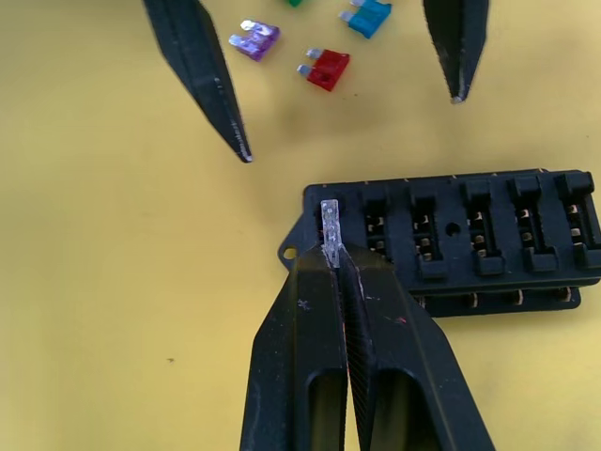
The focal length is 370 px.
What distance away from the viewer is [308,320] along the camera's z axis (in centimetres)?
6.5

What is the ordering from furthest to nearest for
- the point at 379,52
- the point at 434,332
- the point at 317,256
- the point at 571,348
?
the point at 379,52 → the point at 571,348 → the point at 317,256 → the point at 434,332

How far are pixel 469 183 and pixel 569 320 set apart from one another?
5.6 centimetres

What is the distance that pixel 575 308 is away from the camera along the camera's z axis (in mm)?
117

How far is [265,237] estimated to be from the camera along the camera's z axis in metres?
0.133

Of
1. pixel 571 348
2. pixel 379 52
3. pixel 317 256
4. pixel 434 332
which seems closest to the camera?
pixel 434 332

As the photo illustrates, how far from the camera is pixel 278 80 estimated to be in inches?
5.97

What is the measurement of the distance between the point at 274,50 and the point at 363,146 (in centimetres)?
5.9

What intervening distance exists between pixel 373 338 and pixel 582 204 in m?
0.091

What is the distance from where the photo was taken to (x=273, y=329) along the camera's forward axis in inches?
2.58

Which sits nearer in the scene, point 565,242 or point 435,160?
point 565,242

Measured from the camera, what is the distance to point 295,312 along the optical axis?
0.067 meters

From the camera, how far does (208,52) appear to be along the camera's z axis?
99mm

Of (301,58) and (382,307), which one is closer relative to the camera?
(382,307)

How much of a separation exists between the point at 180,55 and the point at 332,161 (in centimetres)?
6.4

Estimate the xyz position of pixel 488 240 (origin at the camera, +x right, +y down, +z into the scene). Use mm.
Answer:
(57, 5, 110)

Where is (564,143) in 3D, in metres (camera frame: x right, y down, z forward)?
(0.095, -0.028, 0.130)

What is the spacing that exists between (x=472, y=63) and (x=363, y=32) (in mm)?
61

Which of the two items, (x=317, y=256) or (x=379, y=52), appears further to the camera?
(x=379, y=52)

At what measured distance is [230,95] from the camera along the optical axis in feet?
0.348

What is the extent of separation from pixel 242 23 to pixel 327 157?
7.4 centimetres

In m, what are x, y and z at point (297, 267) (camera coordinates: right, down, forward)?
(-0.001, 0.010, 0.081)

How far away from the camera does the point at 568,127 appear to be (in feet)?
0.430
